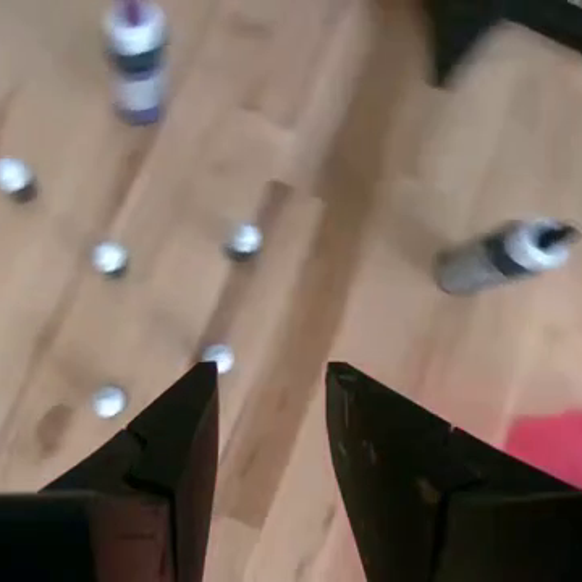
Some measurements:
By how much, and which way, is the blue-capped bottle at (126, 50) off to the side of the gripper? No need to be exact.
Best guess: 69 mm to the left.

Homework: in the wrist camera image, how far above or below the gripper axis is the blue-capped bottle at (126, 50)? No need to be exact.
Move 81 mm up.

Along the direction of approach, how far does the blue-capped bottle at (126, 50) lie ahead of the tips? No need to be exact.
Roughly 236 mm.

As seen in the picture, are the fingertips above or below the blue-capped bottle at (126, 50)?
The fingertips appear below the blue-capped bottle at (126, 50) in the picture.

